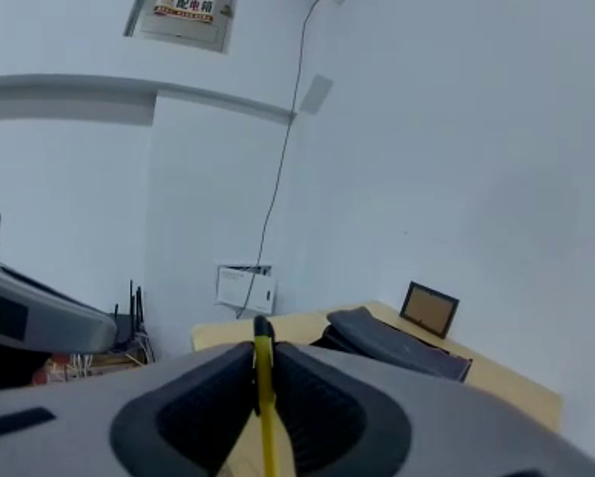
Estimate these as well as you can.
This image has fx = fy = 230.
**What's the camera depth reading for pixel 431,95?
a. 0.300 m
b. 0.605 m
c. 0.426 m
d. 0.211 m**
b

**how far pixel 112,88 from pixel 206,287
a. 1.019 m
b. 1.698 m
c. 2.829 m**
a

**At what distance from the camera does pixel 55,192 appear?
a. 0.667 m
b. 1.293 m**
a

